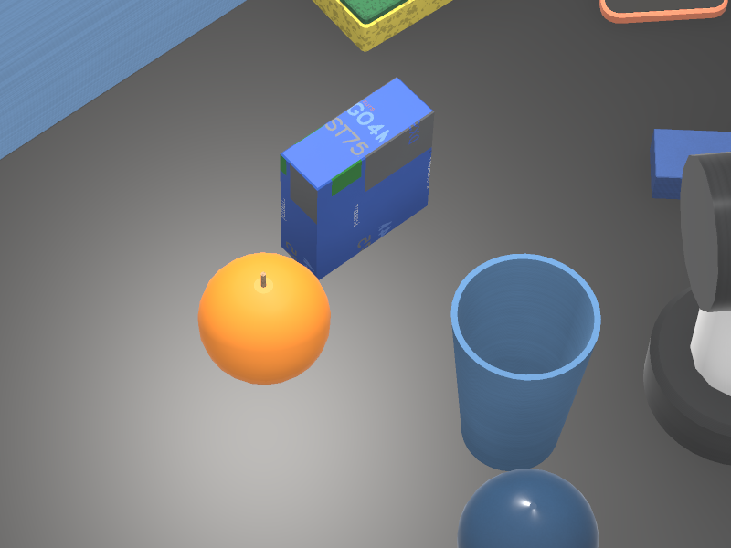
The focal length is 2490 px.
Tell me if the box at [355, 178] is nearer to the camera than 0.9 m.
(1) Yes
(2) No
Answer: 2
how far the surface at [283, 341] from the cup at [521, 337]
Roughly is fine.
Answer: 0.1 m.
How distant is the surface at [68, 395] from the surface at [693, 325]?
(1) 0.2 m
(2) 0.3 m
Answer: 2
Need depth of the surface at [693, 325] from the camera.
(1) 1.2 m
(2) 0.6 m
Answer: 1
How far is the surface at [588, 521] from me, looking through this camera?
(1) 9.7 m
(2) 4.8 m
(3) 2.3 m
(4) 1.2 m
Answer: 4
